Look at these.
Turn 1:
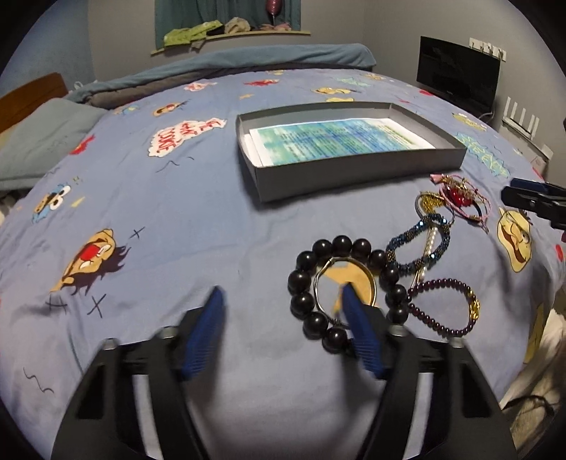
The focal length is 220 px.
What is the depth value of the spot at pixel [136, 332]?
About 0.108 m
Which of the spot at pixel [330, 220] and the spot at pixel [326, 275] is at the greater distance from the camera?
The spot at pixel [330, 220]
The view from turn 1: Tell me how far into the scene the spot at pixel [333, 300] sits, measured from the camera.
About 0.135 m
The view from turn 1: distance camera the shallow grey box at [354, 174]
About 0.194 m
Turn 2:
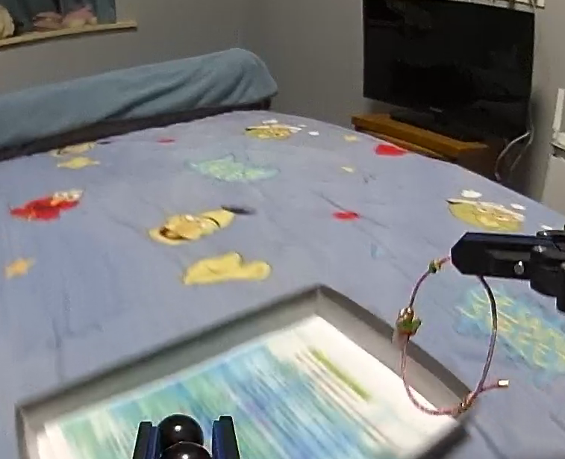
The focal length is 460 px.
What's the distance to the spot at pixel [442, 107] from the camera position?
About 1.588 m
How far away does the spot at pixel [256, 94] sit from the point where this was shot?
About 1.341 m
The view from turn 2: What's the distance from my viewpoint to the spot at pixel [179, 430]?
About 0.118 m
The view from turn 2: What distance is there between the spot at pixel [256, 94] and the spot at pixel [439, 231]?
About 0.859 m
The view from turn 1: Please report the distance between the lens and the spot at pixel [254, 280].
About 0.143 m
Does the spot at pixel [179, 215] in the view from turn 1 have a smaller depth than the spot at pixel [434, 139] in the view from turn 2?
Yep
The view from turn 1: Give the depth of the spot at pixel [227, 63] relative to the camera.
About 0.840 m
